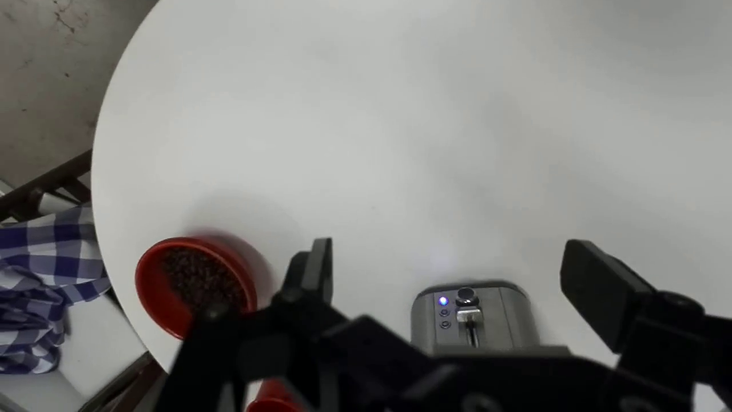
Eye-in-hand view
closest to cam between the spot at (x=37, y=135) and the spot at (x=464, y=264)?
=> The spot at (x=464, y=264), by the look of it.
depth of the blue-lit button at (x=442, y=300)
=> 20.5 inches from the camera.
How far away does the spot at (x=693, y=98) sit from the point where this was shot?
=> It's about 16.3 inches away.
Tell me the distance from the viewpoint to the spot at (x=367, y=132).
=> Somewhere near 18.8 inches.
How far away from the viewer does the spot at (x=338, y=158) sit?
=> It's 19.6 inches away.
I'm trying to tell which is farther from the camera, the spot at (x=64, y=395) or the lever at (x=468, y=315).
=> The spot at (x=64, y=395) is further.
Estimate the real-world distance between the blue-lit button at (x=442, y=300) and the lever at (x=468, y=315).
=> Somewhere around 1.8 inches.
